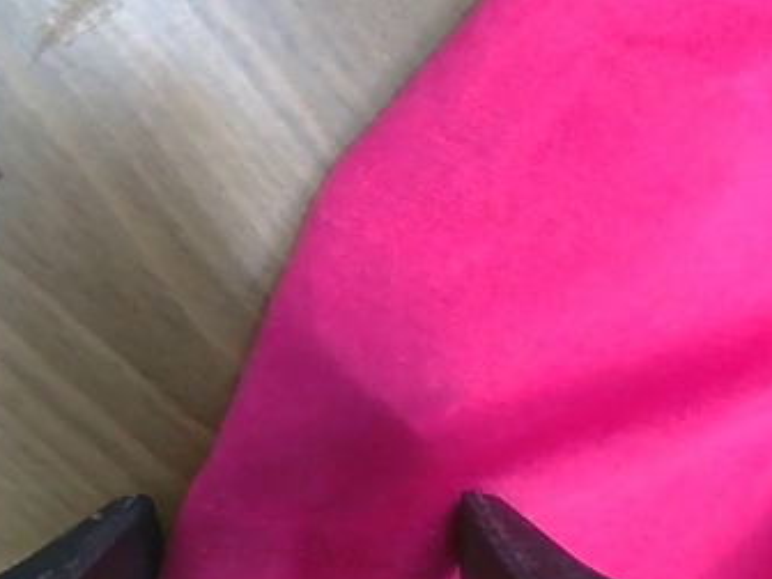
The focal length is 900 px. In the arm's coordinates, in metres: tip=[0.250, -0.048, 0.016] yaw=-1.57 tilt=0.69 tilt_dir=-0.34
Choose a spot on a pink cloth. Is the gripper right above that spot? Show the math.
Pink cloth: at (690, 269)
Going straight down, the gripper lands at: (302, 505)
Gap right in the image ≈ 0.068 m
Gap up in the image ≈ 0.038 m
Image right, in the arm's axes = (cos(yaw), sin(yaw)) = (cos(-1.57), sin(-1.57)) = (0.001, -1.000)
Image up, in the arm's axes = (-sin(yaw), cos(yaw)) = (1.000, 0.001)
Move = gap right · image right + gap up · image up = 0.068 · (0.001, -1.000) + 0.038 · (1.000, 0.001) = (0.038, -0.068) m
New position = tip + move = (0.250, -0.048) + (0.038, -0.068) = (0.288, -0.116) m
Length of the move = √(0.038² + (-0.068)²) = 0.078 m
Lined up (within 0.02 m)? 0.078 ≥ 0.02, so no
